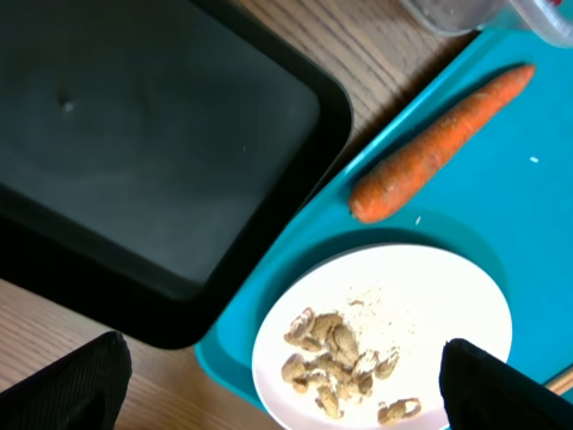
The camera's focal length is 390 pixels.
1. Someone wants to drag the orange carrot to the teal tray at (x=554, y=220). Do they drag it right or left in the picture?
right
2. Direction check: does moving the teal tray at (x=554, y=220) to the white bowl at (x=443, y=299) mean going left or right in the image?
left
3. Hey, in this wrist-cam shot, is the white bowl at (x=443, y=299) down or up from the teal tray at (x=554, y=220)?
down
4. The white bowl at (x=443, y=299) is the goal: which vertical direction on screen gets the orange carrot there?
down
